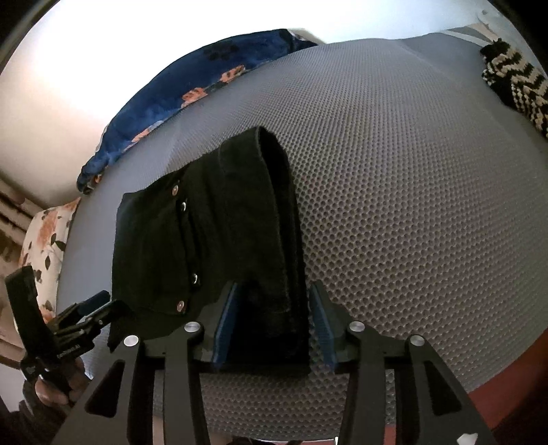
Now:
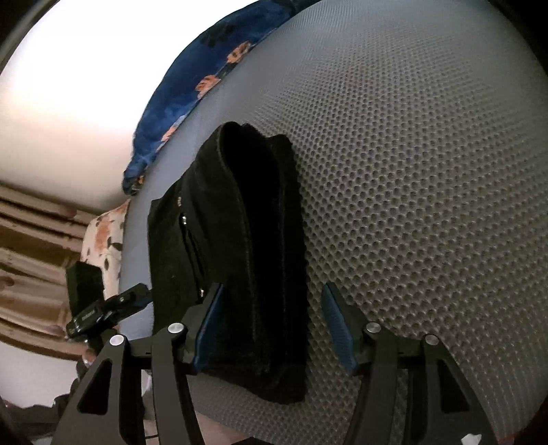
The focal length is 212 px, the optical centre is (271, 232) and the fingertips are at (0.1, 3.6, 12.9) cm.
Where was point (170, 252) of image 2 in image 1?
[152, 241]
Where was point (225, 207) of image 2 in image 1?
[254, 188]
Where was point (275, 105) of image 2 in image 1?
[268, 126]
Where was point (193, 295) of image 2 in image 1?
[183, 283]
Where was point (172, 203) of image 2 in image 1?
[161, 193]
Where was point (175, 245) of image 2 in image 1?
[160, 232]
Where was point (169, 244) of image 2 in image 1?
[151, 233]
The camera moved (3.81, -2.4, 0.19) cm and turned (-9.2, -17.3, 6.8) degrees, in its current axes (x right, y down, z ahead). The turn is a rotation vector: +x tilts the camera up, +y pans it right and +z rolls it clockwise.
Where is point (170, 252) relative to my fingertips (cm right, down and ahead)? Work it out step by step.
Match in image 1: (152, 241)
Lens distortion: too large to triangulate
Depth by eye ≈ 19.8 cm
Right of the camera ≈ -10.3 cm
Down from the camera ≈ 2.1 cm
From the fingertips = (right, down, depth) − fingertips = (-10.3, 2.1, 19.8) − (0.1, 3.6, 12.9) = (-10.4, -1.5, 6.9) cm
Between the fingers? no
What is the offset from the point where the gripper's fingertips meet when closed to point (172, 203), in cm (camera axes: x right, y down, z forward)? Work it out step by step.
Match in image 1: (161, 193)
Lens distortion: too large to triangulate
Depth by eye ≈ 21.3 cm
Right of the camera ≈ -10.9 cm
Down from the camera ≈ -3.2 cm
From the fingertips = (right, down, depth) − fingertips = (-10.9, -3.2, 21.3) − (0.1, 3.6, 12.9) = (-11.0, -6.8, 8.4) cm
Between the fingers? no
